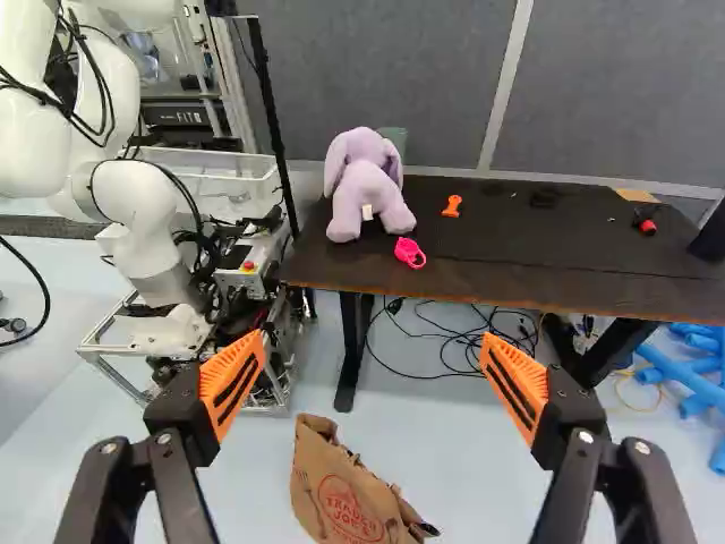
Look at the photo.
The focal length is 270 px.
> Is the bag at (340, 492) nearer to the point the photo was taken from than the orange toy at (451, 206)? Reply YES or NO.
YES.
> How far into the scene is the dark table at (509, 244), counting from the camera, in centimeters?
64.5 centimeters.
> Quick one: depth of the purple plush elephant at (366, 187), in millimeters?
596 millimeters.
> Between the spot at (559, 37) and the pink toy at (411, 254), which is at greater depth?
The spot at (559, 37).
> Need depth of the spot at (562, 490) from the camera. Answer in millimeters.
86 millimeters.
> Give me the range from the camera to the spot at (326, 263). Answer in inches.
23.0 inches.
